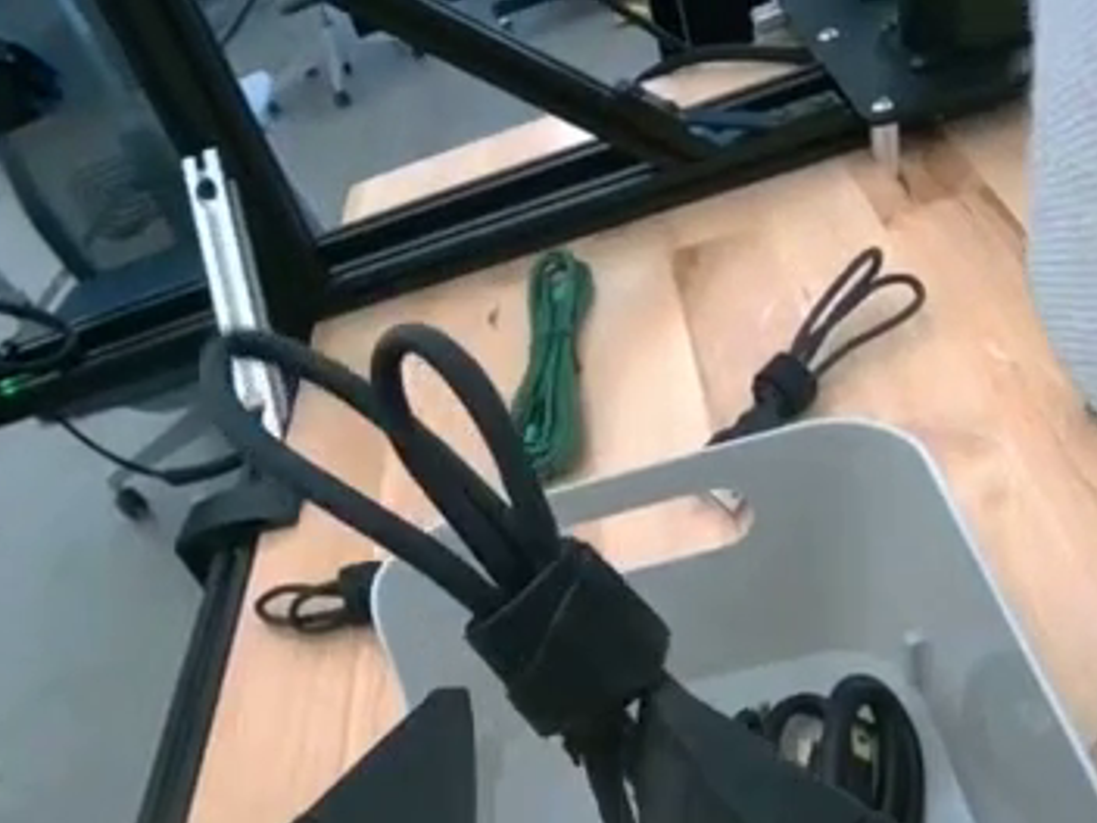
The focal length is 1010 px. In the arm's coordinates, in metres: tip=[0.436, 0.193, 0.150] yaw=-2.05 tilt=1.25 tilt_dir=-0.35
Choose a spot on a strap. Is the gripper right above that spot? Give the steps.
Strap: pixel (568, 649)
Where the gripper would land: (563, 727)
Gap right in the picture ≈ 0.002 m
Gap up in the picture ≈ 0.005 m
Picture right, in the arm's axes = (cos(yaw), sin(yaw)) = (cos(-2.05), sin(-2.05)) = (-0.461, -0.887)
Picture up, in the arm's axes = (-sin(yaw), cos(yaw)) = (0.887, -0.461)
Move = gap right · picture right + gap up · picture up = 0.002 · (-0.461, -0.887) + 0.005 · (0.887, -0.461) = (0.004, -0.004) m
New position = tip + move = (0.436, 0.193) + (0.004, -0.004) = (0.440, 0.189) m
Distance to move = √(0.004² + (-0.004)²) = 0.006 m
Lined up (within 0.02 m)? 0.006 < 0.02, so yes
